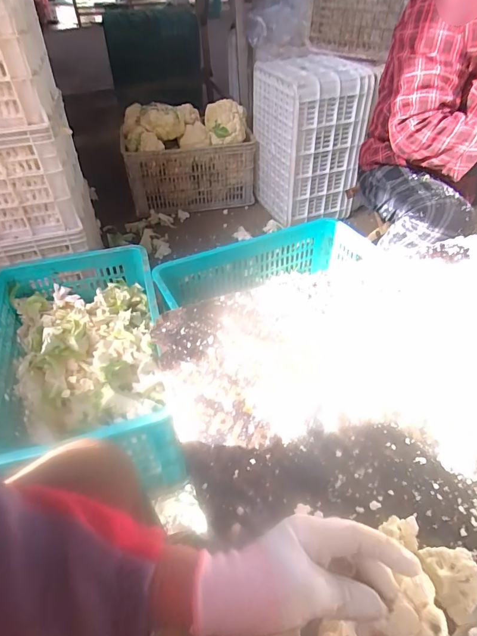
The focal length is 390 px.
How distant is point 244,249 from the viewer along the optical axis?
102.0 centimetres

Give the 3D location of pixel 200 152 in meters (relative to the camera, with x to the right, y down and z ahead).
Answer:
(-0.149, -0.659, 1.540)

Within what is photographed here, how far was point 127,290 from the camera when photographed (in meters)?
1.008

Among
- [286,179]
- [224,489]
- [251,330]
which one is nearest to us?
[224,489]

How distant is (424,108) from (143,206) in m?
1.141

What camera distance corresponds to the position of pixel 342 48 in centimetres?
138.1

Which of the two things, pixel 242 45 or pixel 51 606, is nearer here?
pixel 51 606

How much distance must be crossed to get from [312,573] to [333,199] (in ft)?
4.824

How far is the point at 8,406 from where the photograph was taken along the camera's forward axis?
0.804 metres

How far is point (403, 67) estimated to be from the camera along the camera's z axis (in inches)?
33.83

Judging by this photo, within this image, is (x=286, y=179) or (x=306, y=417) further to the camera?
(x=286, y=179)

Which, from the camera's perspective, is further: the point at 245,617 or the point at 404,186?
the point at 404,186

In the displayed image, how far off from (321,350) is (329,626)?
35.1 cm

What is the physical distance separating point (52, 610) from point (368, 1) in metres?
1.702

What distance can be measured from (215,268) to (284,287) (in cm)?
34.0

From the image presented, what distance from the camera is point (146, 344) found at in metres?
0.952

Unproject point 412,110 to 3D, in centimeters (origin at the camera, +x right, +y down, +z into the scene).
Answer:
(37.7, -45.0, 83.2)

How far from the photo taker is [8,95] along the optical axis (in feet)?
2.744

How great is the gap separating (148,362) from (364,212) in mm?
1127

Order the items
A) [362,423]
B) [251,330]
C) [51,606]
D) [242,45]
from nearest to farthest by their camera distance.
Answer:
[51,606]
[362,423]
[251,330]
[242,45]

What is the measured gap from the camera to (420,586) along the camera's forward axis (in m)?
0.288

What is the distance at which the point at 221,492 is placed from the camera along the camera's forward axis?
448 mm

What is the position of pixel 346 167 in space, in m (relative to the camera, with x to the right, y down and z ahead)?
(0.403, -0.560, 1.430)
